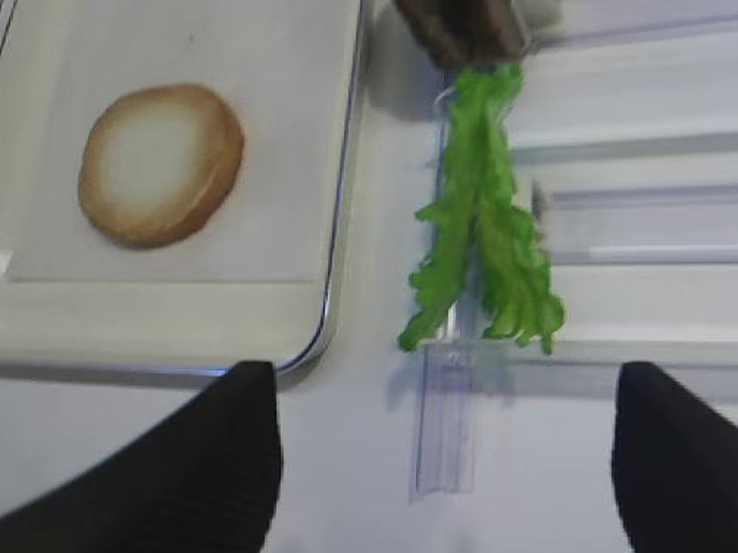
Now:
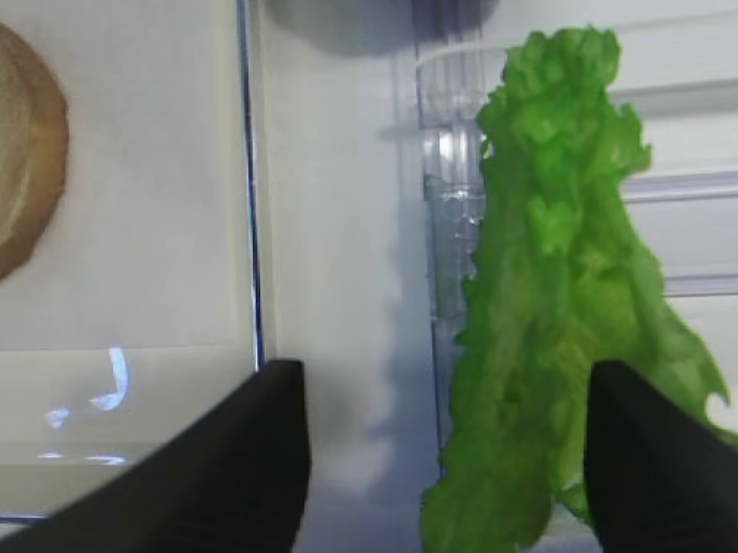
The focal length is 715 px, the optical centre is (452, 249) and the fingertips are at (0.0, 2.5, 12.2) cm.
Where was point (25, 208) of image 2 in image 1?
[208, 191]
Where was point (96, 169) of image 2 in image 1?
[252, 180]
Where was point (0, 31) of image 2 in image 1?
[216, 98]
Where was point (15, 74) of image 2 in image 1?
[220, 119]
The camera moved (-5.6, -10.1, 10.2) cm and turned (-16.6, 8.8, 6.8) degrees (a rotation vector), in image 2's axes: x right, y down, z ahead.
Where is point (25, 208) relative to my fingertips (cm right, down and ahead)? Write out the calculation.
In image 1: (208, 191)
Lens distortion: small
Without the rotation = (208, 191) rotated by (16.6, -8.8, -6.8) degrees = (36, 1)
Parallax in y = 1 - 208 = -207 px
Pixels from centre = 1 - 249 = -248 px
Depth = (focal length × move down - pixels from centre × move ahead) / parallax = (715 × (-10.1) - (-248) × 10.2) / (-207) = (-7221.5 - (-2529.6)) / (-207) = -4691.9 / (-207) = 22.7 cm
Right of the camera ≈ -13.4 cm
Down from the camera ≈ -1.3 cm
From the fingertips = (right, down, depth) - fingertips = (-13.4, -1.3, 22.7) - (0.0, 2.5, 12.2) = (-13.4, -3.8, 10.5) cm
Between the fingers? no
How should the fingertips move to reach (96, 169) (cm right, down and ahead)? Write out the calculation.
In image 1: (252, 180)
Lens distortion: small
Without the rotation = (252, 180) rotated by (16.6, -8.8, -6.8) degrees = (86, -17)
Parallax in y = -17 - 169 = -186 px
Pixels from centre = -17 - 249 = -266 px
Depth = (focal length × move down - pixels from centre × move ahead) / parallax = (715 × (-10.1) - (-266) × 10.2) / (-186) = (-7221.5 - (-2713.2)) / (-186) = -4508.3 / (-186) = 24.2 cm
Right of the camera = (x - centre x) × depth / focal length = (96 - 452) × 24.2 / 715 = -12.0 cm
Down from the camera = (y - centre y) × depth / focal length = (169 - 249) × 24.2 / 715 = -2.7 cm
From the fingertips = (right, down, depth) - fingertips = (-12.0, -2.7, 24.2) - (0.0, 2.5, 12.2) = (-12.0, -5.2, 12.0) cm
Between the fingers? no
